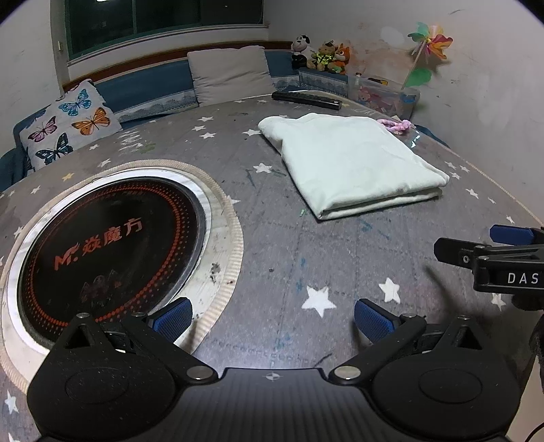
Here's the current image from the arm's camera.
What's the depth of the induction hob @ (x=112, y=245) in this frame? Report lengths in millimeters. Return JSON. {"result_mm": 213}
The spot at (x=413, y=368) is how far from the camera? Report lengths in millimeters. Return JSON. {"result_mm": 55}
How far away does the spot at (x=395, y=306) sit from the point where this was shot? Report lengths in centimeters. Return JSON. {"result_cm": 17.0}
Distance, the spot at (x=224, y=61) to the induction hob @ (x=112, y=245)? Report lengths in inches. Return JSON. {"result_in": 69.0}
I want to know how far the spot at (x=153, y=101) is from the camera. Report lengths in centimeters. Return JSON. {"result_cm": 142.7}
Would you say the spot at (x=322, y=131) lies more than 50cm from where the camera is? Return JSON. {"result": false}
